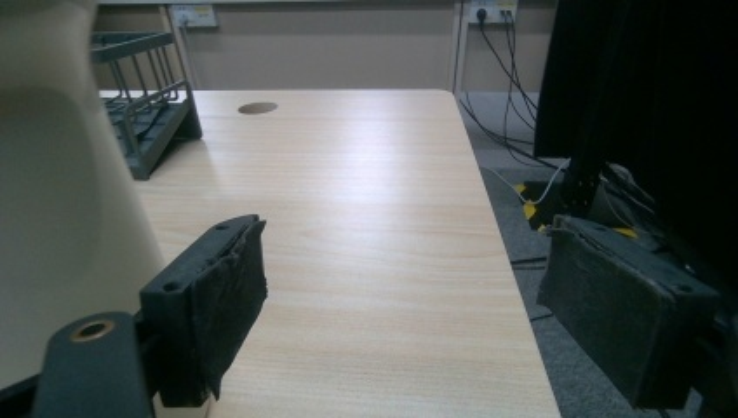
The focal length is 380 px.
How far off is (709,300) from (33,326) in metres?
0.144

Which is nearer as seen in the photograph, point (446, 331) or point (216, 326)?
point (216, 326)

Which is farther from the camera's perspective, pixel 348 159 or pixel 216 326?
pixel 348 159

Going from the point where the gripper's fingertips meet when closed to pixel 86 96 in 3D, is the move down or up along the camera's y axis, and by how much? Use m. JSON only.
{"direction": "up", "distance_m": 0.034}

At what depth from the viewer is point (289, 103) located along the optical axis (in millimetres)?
502

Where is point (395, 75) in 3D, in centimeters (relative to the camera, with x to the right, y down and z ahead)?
(12.0, -57.5, 163.4)

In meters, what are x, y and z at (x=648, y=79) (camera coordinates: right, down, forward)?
(0.874, -0.405, 1.171)

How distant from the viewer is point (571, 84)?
127.3 cm

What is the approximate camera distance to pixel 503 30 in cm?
146.7

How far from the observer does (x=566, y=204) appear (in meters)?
1.471

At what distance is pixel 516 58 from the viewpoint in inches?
59.92

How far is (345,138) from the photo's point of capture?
394 millimetres

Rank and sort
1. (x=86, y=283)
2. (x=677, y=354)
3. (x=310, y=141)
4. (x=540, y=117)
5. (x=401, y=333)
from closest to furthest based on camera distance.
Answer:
(x=677, y=354) → (x=86, y=283) → (x=401, y=333) → (x=310, y=141) → (x=540, y=117)

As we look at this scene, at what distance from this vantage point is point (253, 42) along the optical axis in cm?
159.2

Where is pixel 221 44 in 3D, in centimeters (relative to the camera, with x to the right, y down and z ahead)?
(-62.6, -70.3, 161.0)

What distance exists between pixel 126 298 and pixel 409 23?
5.277ft

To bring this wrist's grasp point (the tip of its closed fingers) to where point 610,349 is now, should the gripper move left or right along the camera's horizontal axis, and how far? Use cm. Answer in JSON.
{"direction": "right", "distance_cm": 3.9}

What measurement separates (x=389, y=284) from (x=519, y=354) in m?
0.073

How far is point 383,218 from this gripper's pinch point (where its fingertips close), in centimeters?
15.3

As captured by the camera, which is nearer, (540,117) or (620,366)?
(620,366)

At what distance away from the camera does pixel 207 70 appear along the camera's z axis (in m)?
1.685

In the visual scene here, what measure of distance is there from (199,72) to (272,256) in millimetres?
1743

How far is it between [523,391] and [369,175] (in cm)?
20.6

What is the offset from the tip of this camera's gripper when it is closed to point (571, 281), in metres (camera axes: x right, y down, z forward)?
(0.037, 0.010, -0.028)

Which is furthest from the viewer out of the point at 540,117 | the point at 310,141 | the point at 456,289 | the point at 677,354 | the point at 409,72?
the point at 409,72

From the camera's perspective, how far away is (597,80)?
120.9 centimetres

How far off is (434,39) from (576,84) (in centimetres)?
57.8
